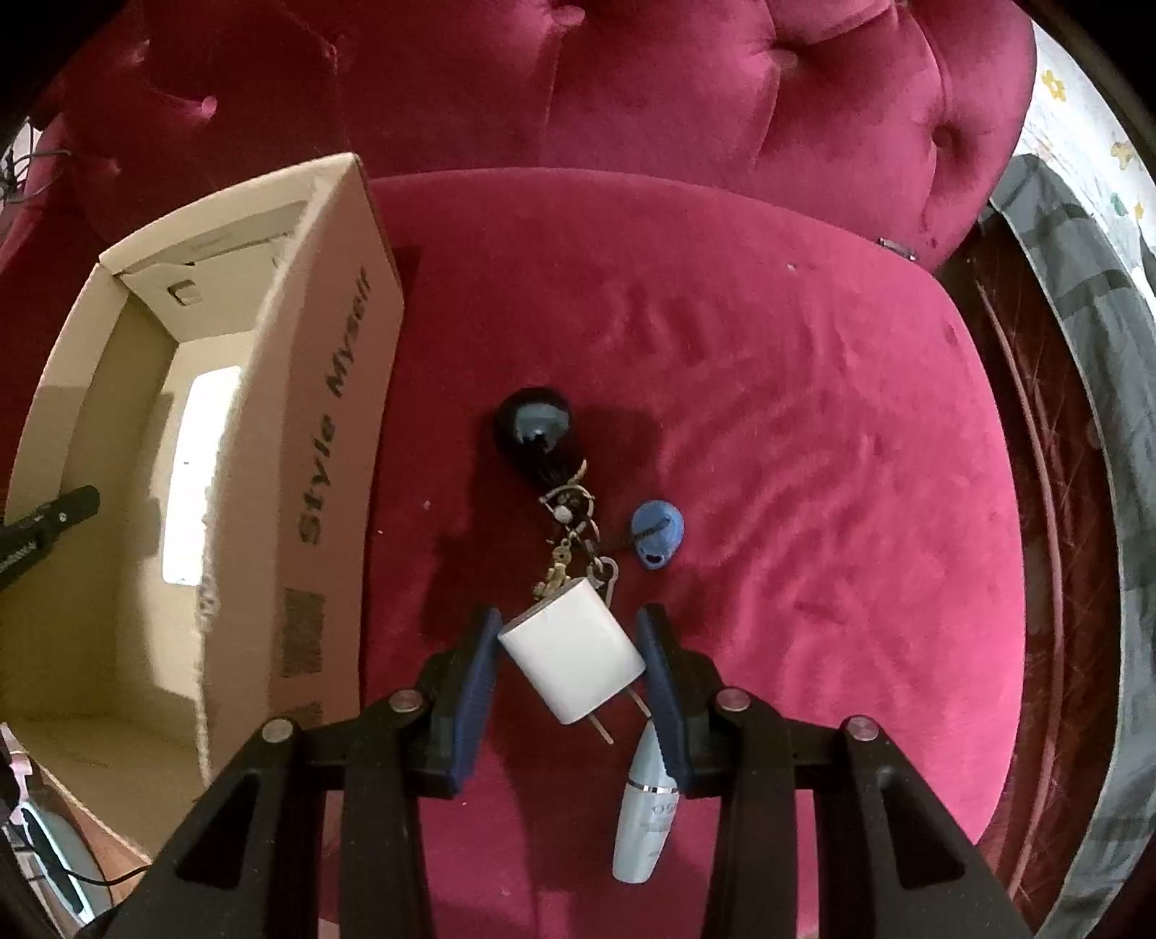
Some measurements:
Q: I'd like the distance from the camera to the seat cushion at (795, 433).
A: 23.1 centimetres from the camera.
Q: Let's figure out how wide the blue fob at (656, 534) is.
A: About 2.7 centimetres.
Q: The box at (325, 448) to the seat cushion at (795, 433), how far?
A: Looks like 23.8 centimetres.
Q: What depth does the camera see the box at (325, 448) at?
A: Looks like 15.7 centimetres.
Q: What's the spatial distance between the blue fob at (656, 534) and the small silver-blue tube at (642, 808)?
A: About 13.2 centimetres, straight-line.
